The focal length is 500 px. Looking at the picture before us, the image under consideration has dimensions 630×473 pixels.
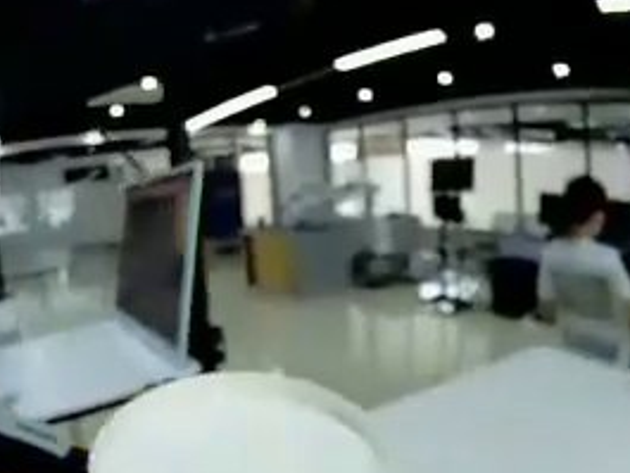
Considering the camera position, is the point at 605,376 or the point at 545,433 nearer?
the point at 545,433

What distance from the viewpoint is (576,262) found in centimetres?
222.7

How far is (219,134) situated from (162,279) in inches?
265.29

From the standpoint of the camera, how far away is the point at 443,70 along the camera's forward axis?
6.722 m

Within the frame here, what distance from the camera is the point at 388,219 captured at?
7078 mm

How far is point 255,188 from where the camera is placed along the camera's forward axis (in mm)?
7193

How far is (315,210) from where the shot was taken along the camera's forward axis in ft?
22.002

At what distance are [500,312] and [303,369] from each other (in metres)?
2.537

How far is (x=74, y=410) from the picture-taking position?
49.7cm

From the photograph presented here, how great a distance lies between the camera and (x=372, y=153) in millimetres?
7073

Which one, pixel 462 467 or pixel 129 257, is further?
pixel 129 257

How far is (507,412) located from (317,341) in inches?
145.16

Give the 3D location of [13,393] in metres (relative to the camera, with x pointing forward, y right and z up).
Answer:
(0.536, -0.383, -0.184)

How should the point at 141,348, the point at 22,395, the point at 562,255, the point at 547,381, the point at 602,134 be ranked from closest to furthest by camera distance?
the point at 22,395 < the point at 141,348 < the point at 547,381 < the point at 562,255 < the point at 602,134

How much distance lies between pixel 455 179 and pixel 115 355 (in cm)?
489.4

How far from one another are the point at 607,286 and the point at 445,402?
5.601ft

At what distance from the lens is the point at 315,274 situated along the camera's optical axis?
6158mm

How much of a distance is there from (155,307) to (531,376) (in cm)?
78.4

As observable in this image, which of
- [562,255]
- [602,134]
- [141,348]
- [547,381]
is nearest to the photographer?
[141,348]

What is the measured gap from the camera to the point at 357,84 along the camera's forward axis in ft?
23.203

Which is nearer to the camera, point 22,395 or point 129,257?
point 22,395

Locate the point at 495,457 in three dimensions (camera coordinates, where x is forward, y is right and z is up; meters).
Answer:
(0.655, 0.275, -0.302)

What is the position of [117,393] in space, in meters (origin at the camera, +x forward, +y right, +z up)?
(0.538, -0.230, -0.179)
